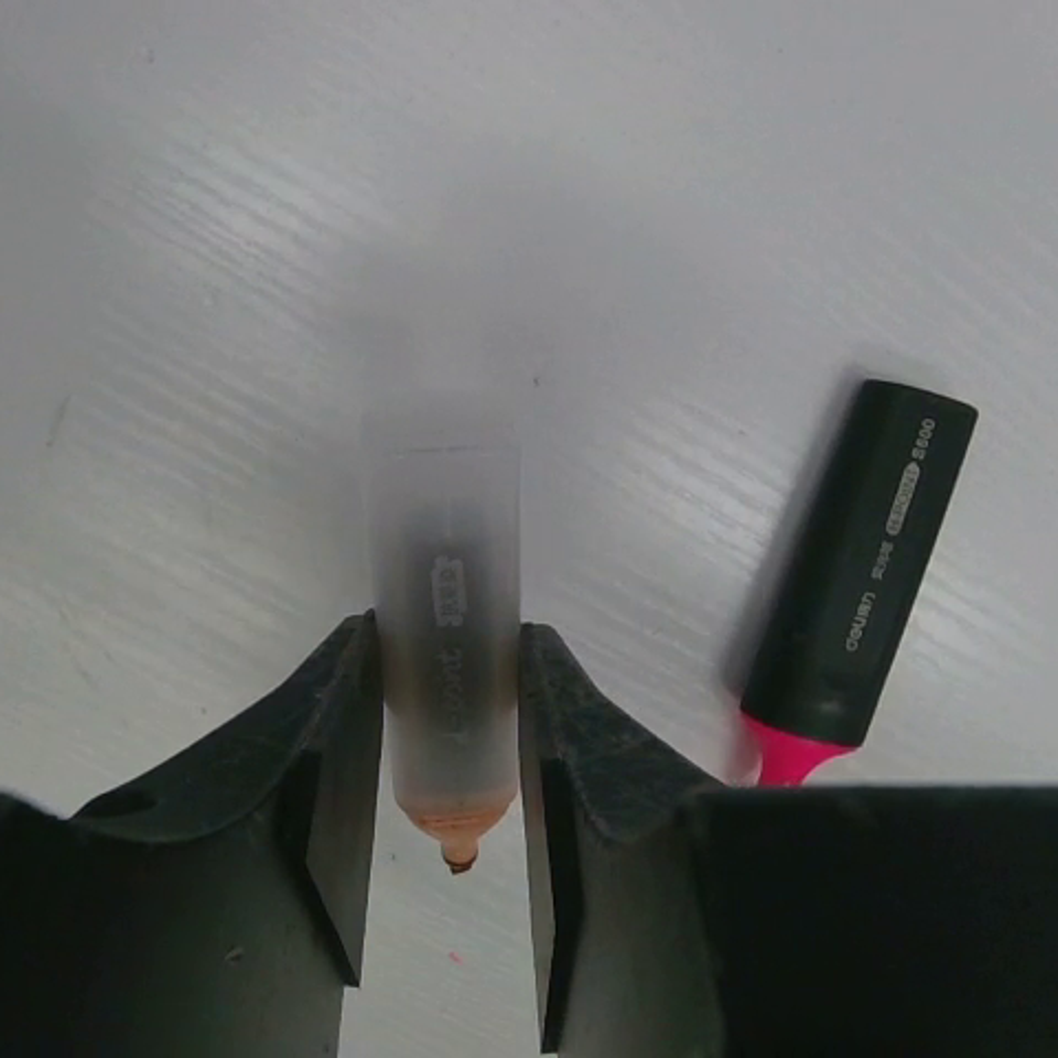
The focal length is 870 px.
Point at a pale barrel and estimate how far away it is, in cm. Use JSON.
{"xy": [448, 554], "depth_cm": 12.6}
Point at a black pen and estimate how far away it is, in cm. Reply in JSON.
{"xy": [856, 563], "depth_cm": 17.0}
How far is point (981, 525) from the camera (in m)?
0.18
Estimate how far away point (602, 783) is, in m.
0.08
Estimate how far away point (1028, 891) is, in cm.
3.1
